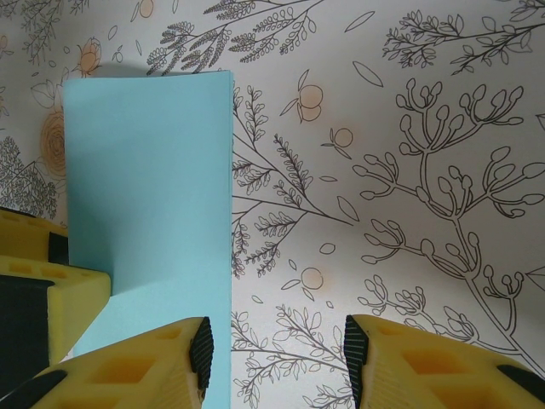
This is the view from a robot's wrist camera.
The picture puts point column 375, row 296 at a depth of 12.0 cm.
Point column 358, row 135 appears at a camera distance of 11.8 cm.
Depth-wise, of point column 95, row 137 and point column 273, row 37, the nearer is point column 273, row 37.
